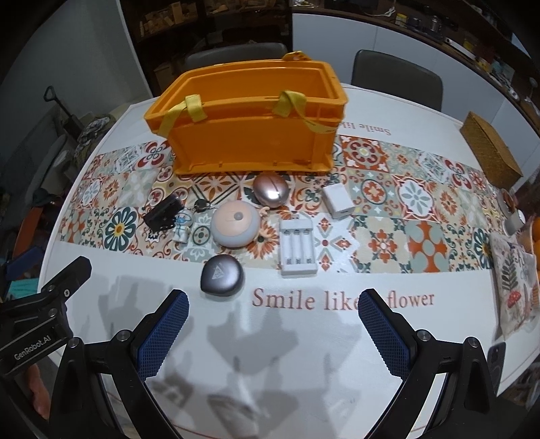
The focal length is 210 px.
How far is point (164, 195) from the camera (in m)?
0.345
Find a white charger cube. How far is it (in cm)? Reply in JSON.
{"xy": [338, 202], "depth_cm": 29.2}
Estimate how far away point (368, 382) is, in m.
0.202
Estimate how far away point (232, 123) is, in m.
0.252
